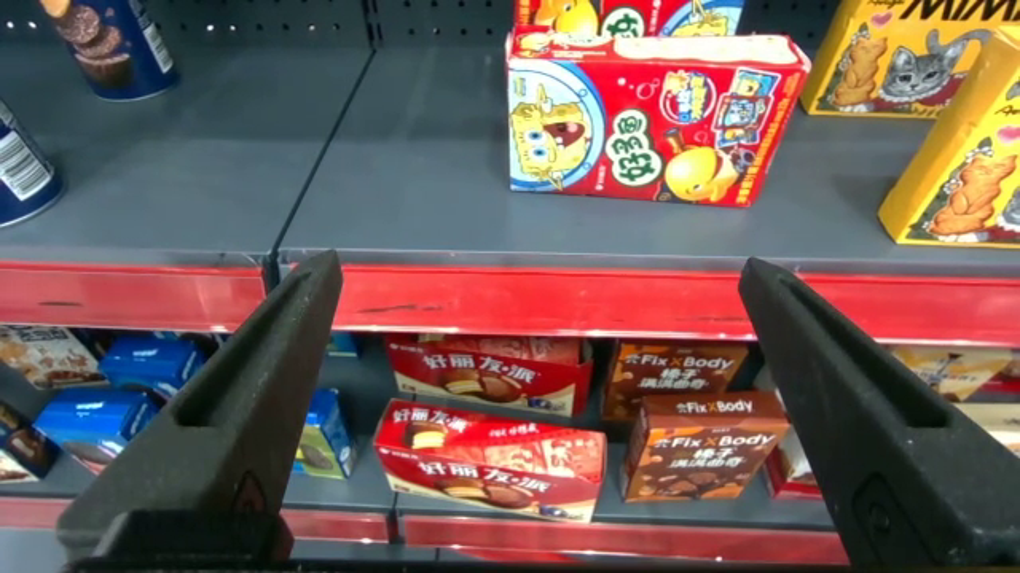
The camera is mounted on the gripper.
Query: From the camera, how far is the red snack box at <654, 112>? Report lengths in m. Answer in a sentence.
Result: Seen from the camera, the red snack box at <654, 112> lies at a depth of 0.30 m.
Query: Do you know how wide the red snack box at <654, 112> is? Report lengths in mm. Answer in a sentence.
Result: The real width of the red snack box at <654, 112> is roughly 97 mm.
